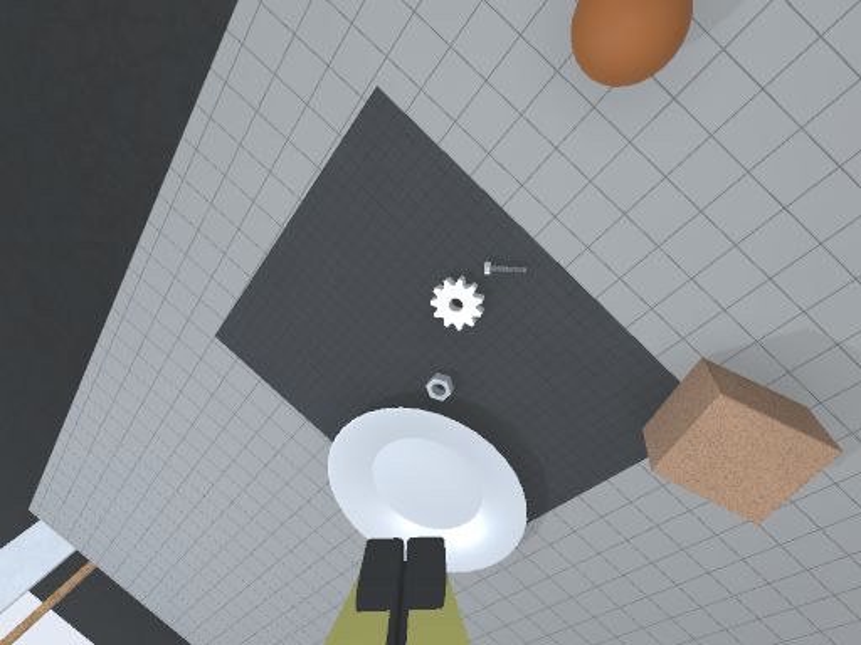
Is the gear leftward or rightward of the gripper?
right
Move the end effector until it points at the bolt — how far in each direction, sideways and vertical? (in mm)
right 57 millimetres / up 56 millimetres
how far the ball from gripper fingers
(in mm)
237 millimetres
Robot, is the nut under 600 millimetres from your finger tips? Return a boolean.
true
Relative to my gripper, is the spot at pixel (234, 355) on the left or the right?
left
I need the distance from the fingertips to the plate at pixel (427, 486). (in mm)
347 millimetres
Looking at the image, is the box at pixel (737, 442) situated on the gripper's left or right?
right
